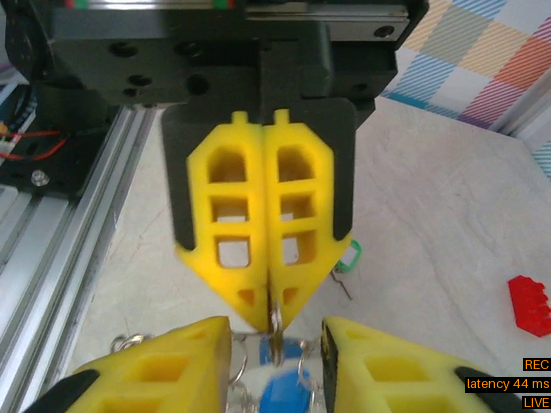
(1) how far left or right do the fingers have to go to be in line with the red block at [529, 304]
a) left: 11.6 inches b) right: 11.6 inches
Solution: b
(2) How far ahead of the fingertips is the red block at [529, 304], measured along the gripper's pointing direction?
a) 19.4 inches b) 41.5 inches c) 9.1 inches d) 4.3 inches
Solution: c
